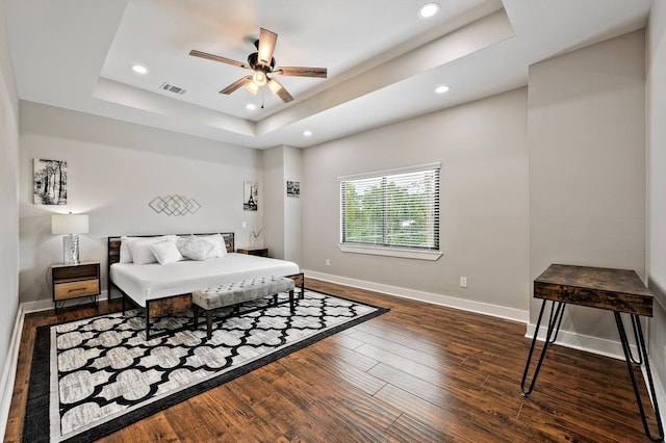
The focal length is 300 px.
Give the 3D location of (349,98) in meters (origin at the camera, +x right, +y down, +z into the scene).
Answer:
(0.21, -1.61, 3.90)

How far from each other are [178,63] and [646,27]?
450 cm

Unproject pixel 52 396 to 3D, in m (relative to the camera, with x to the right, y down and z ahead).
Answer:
(-1.92, 1.20, 2.05)

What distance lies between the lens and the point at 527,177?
3506 millimetres

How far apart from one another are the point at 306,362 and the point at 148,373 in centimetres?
125

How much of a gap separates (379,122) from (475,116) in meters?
1.42

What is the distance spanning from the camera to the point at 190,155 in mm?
5465

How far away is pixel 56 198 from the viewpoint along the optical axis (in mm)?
4121

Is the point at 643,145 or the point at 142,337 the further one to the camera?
the point at 142,337

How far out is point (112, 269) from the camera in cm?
427

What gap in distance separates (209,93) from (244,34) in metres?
1.55

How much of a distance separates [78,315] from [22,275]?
3.10 feet

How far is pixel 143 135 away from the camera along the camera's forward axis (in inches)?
193

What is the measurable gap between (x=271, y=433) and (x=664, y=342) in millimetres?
2508

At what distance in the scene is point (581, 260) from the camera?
108 inches

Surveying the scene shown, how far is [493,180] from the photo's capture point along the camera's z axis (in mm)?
3764

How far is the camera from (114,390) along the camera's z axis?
2.13m

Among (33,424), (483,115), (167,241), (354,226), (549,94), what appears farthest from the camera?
(354,226)

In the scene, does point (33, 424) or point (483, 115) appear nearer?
point (33, 424)

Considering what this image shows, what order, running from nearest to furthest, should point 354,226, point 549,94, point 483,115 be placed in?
1. point 549,94
2. point 483,115
3. point 354,226

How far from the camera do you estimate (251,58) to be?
3.13 m

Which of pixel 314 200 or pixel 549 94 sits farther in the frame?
pixel 314 200

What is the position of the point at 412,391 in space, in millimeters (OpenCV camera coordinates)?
(566, 1211, 2127)
